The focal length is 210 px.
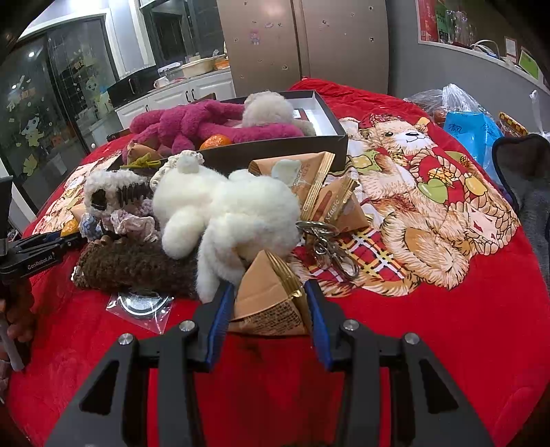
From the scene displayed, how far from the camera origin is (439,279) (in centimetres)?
11.0

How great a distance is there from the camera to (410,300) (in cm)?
10.7

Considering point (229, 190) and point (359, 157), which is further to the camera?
point (359, 157)

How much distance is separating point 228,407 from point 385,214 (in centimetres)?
17.6

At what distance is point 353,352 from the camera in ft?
0.20

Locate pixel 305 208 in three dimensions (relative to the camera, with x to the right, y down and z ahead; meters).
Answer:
(0.025, -0.015, 0.144)

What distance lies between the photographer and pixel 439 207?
0.494ft

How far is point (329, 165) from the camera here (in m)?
0.14

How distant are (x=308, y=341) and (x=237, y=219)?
77 mm

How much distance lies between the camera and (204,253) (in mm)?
99

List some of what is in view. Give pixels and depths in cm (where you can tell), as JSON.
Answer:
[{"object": "box", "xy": [275, 151], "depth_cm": 19.1}, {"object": "bagged metal disc", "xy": [141, 303], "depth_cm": 13.1}, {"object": "key ring", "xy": [327, 248]}, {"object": "tan triangular snack packet", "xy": [270, 303], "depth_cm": 9.4}, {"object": "white plush", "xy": [234, 210], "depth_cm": 10.3}]

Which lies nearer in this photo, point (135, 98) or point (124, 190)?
point (124, 190)

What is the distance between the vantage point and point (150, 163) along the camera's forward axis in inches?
6.80

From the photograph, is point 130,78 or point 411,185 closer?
point 411,185

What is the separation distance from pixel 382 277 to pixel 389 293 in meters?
0.01

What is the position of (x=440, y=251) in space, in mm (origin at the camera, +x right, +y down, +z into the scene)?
(132, 17, 123)

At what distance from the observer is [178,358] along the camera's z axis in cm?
5.6

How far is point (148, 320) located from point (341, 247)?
14.7 centimetres
